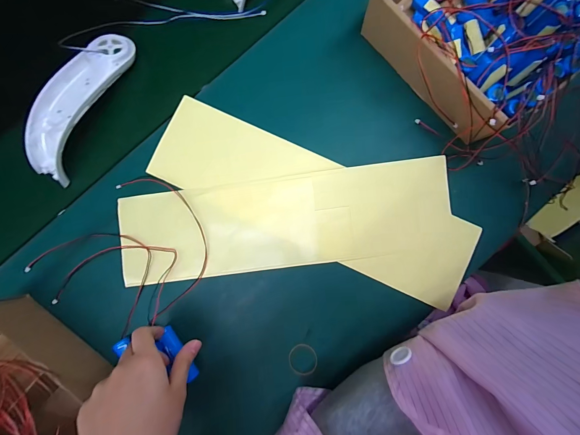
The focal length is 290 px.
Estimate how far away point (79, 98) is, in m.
0.336
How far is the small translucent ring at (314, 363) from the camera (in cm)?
34.4
